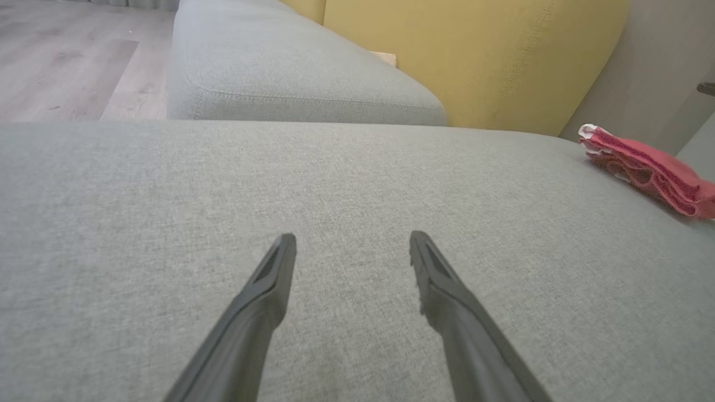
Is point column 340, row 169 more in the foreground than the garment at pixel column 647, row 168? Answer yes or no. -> yes
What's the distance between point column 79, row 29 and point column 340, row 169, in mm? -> 2554 millimeters
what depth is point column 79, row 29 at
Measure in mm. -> 1740 millimeters
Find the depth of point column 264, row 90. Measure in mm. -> 476 millimeters
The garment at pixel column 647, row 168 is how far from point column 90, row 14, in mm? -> 3302 millimeters
